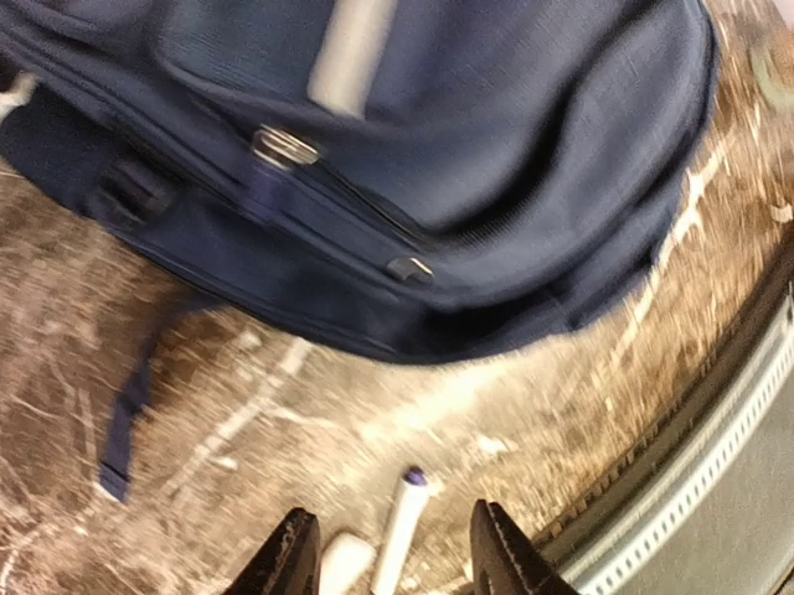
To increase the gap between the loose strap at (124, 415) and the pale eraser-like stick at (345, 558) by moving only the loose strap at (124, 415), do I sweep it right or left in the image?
Left.
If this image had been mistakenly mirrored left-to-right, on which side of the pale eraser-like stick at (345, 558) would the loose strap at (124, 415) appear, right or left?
Right.
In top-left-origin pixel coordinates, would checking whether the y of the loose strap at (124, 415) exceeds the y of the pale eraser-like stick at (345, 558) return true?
No.
